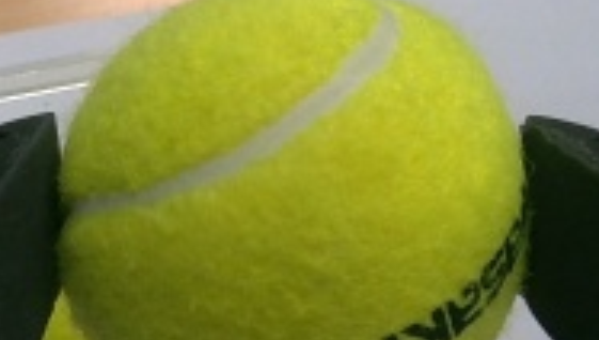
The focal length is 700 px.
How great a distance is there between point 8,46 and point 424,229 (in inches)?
12.36

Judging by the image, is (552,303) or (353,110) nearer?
(353,110)

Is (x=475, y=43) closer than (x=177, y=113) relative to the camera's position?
No

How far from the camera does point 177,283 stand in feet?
0.23

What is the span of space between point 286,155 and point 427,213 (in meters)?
0.01

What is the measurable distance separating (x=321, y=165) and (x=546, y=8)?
1.208 ft

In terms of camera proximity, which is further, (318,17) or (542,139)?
(542,139)

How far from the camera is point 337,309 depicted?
0.225 feet

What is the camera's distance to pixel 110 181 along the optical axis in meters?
0.08

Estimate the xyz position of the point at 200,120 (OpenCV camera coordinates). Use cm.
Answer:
(-1.0, -0.5, 7.2)

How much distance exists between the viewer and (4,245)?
0.252 feet

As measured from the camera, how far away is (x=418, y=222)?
7.0 cm

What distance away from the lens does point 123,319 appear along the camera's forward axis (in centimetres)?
7.6

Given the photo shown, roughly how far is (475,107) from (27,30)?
314mm

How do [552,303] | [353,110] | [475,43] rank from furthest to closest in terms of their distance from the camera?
1. [475,43]
2. [552,303]
3. [353,110]

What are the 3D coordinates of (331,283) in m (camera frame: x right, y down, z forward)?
(0.003, 0.011, 0.068)

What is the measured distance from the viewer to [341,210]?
6.8cm

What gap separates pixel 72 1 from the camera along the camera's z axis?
1.304 feet

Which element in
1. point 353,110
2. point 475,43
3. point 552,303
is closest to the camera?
point 353,110

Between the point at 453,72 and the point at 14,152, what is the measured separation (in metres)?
0.05

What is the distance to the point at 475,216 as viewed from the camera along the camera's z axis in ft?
0.24

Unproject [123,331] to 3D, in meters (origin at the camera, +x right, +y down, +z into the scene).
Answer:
(-0.020, 0.018, 0.076)
